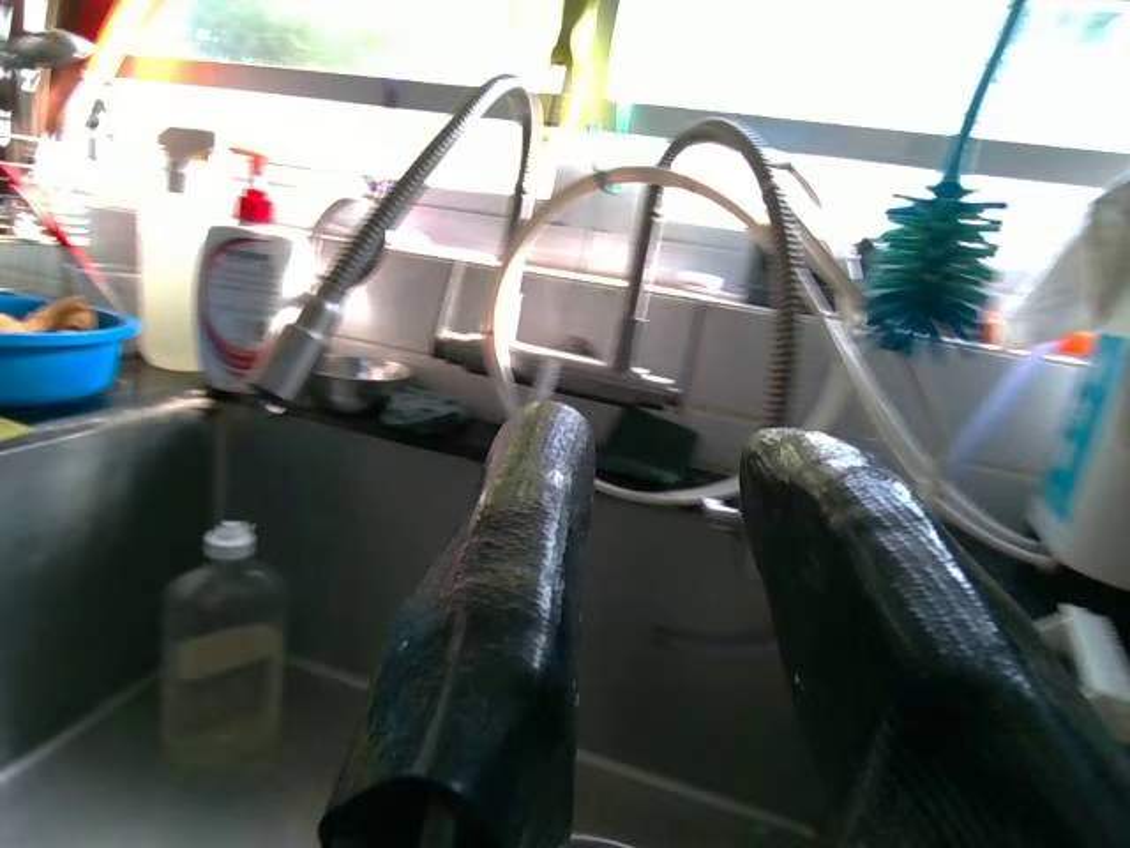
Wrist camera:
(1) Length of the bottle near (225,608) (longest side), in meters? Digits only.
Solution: 0.177
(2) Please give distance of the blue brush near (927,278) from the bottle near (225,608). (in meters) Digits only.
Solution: 0.479
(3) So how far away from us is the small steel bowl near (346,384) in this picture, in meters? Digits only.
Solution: 0.550
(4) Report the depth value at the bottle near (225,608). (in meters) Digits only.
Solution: 0.480
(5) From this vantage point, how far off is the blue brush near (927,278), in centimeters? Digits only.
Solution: 34.1
